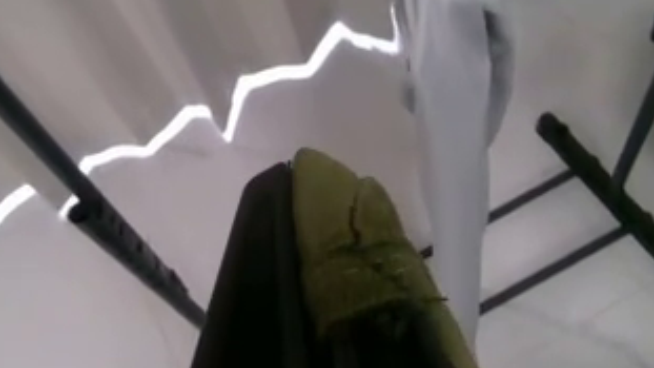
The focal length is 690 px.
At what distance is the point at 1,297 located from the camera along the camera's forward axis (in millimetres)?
1384

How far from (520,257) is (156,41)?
2.594ft

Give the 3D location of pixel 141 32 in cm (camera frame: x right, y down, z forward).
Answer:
(-35.4, -28.9, 127.6)

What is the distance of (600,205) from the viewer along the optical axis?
51.68 inches

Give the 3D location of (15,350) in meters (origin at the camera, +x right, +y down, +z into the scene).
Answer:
(-0.636, 0.340, 1.319)

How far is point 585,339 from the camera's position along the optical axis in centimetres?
120.9

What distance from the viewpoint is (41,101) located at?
49.97 inches

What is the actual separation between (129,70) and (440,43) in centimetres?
107.2

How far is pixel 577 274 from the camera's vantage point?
1.261 m

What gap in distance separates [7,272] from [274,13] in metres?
0.799

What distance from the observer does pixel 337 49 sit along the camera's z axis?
5.124 ft

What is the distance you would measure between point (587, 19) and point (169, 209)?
0.959 metres

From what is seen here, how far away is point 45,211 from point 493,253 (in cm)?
95.1

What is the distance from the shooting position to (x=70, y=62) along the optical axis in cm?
124.0

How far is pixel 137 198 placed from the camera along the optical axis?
1.451 meters

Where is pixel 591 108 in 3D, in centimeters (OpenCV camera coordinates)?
(50.5, -14.6, 140.5)

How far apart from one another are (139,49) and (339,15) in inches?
18.05

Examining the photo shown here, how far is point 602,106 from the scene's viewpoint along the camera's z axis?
140.5 centimetres
